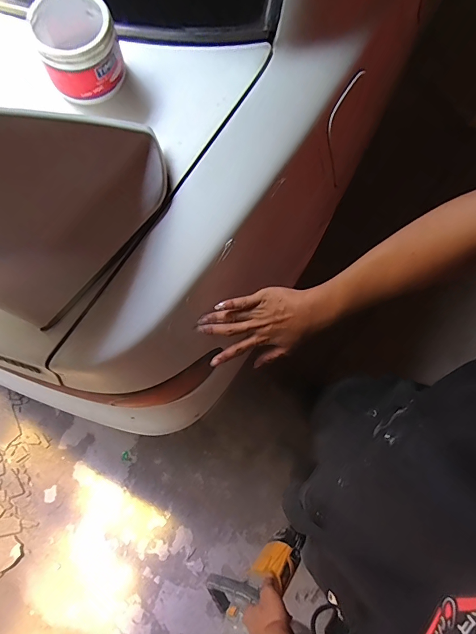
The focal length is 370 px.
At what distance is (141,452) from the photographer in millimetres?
1375

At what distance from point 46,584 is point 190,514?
0.542 m

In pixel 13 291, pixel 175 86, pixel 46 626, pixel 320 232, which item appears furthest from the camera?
pixel 46 626

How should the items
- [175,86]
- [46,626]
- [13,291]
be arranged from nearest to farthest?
1. [13,291]
2. [175,86]
3. [46,626]

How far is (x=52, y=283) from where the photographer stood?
467 mm

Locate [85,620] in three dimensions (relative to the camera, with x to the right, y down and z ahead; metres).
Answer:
(-0.527, 1.051, 1.209)

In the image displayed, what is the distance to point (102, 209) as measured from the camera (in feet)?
1.595

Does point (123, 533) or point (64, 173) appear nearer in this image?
point (64, 173)

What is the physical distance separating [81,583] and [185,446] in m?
0.586

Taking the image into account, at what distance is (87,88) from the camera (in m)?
0.504

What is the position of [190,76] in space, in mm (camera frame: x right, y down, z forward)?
(-68, -344, 558)

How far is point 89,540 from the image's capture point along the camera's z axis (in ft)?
4.187

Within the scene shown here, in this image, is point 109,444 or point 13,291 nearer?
point 13,291

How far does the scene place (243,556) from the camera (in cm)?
126.1

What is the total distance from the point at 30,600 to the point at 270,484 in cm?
91.5

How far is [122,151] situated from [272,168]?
289 mm

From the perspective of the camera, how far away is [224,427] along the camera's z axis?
4.590ft

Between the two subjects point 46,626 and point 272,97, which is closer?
point 272,97

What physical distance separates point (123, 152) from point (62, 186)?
0.086m

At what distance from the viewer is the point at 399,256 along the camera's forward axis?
0.409 metres

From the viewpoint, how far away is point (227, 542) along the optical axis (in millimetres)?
1282

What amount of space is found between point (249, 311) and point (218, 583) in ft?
1.683

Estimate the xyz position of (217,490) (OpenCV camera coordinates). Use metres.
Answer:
(-0.076, 0.645, 1.334)
